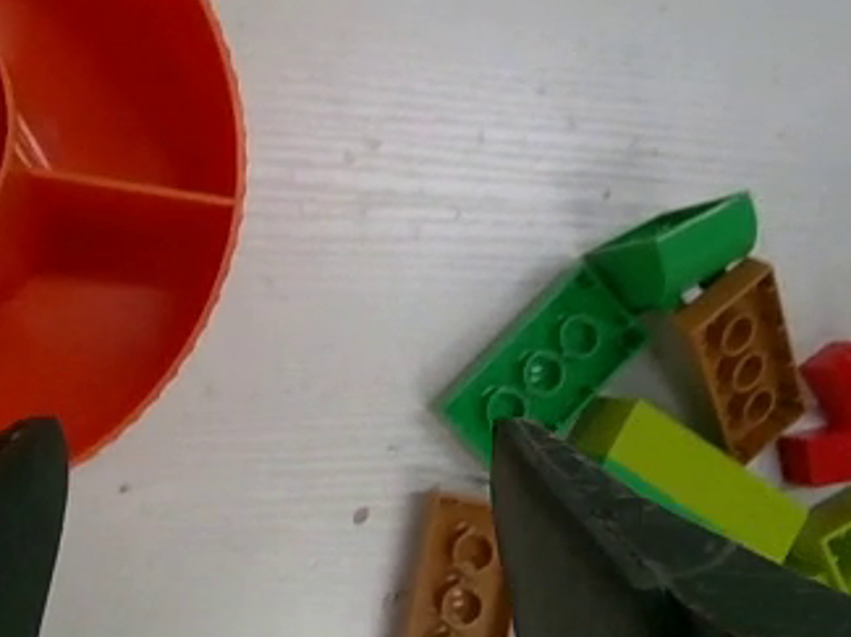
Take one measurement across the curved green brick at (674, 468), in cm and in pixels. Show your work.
True size ≈ 6.9 cm
Opposite edges: (588, 412), (790, 544)
Apparent size = √((790 − 588)² + (544 − 412)²) = 241 px
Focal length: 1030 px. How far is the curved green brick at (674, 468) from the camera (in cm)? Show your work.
Distance = focal length × true size / apparent size = 1030 × 6.9 / 241 = 29.5 cm
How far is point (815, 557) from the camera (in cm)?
31.4
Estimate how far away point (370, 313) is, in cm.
31.1
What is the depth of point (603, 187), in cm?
32.4
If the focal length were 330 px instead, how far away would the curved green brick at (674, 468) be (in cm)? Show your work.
Distance = focal length × true size / apparent size = 330 × 6.9 / 241 = 9.4 cm
